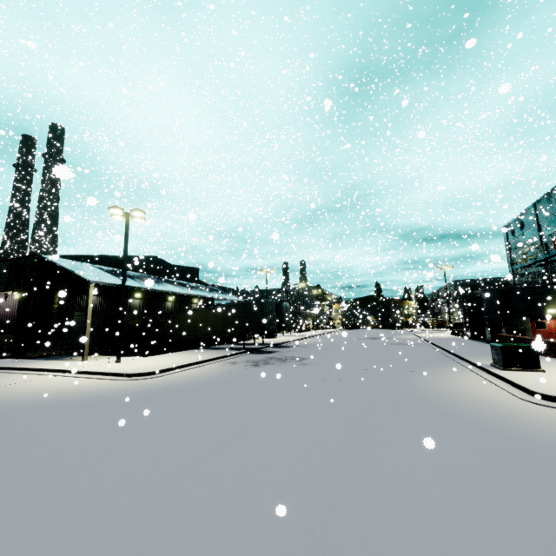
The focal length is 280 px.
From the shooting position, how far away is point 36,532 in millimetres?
3553

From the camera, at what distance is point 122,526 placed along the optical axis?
3629mm

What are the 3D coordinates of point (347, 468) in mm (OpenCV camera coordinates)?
(1220, 3368, 4910)

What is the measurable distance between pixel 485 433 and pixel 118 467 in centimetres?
769

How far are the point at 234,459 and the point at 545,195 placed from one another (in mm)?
39306

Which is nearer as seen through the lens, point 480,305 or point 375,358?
point 375,358

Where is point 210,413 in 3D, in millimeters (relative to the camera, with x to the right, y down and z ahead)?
(-1955, 3947, 8070)

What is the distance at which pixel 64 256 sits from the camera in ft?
77.4

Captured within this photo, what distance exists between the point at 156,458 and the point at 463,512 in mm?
5180

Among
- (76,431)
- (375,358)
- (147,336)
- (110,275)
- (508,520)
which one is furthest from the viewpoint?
(147,336)

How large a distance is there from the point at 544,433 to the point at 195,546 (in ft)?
24.7

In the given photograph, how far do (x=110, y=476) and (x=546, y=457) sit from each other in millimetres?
7920

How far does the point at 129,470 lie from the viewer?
5.01m

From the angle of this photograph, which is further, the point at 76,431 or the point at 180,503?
the point at 76,431

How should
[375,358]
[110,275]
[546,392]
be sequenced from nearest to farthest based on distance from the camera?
[546,392]
[375,358]
[110,275]

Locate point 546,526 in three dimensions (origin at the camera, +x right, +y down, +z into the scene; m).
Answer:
(3.33, 3.09, 3.45)

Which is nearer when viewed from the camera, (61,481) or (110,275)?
(61,481)

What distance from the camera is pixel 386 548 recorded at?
318 cm

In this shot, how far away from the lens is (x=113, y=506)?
4027 mm

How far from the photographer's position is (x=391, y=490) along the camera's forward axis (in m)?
4.26

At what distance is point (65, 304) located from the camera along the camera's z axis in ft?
76.7

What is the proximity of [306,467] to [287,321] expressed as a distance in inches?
937

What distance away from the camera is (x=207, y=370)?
15547 millimetres
